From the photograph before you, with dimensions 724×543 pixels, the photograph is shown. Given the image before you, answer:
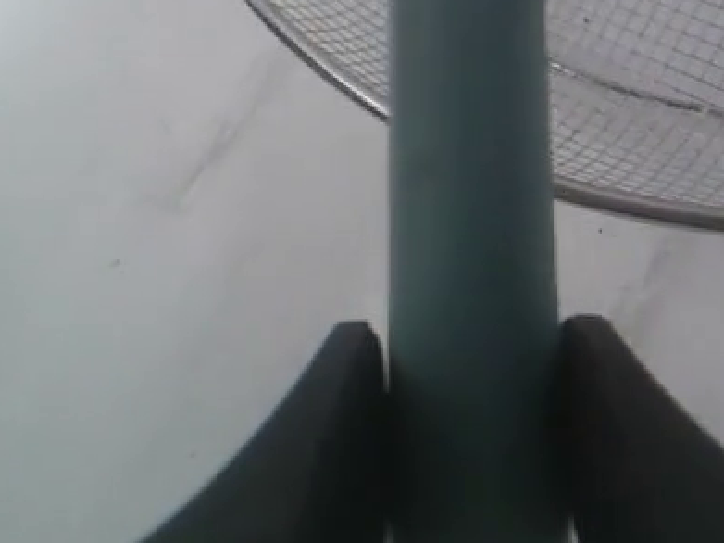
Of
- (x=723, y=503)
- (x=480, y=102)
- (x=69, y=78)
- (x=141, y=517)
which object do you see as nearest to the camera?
(x=723, y=503)

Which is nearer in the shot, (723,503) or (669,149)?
(723,503)

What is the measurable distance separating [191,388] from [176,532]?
289mm

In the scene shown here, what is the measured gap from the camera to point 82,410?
1.240 feet

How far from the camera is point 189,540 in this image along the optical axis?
7.5 centimetres

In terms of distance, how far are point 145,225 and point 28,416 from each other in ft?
0.288

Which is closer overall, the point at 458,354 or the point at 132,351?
the point at 458,354

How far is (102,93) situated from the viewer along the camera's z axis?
0.393 meters

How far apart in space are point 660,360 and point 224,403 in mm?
159

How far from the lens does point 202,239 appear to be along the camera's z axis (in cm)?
36.5

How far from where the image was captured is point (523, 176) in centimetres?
10.4

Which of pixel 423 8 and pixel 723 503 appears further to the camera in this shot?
pixel 423 8

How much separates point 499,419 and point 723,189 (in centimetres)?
21.7

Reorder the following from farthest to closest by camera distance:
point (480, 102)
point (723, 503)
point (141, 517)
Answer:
point (141, 517)
point (480, 102)
point (723, 503)

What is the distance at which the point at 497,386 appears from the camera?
103 mm

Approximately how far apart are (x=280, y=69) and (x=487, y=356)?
0.903ft

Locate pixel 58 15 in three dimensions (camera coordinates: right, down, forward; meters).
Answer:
(-0.133, -0.113, 0.408)

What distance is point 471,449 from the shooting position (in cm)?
10.3

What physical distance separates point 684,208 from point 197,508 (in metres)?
0.182

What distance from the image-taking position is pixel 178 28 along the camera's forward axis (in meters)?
0.382

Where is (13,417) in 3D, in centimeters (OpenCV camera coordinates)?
(-13.7, 5.7, 39.1)

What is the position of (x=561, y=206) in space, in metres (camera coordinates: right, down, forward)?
(0.069, -0.022, 0.312)

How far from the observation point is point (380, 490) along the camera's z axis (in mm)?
118
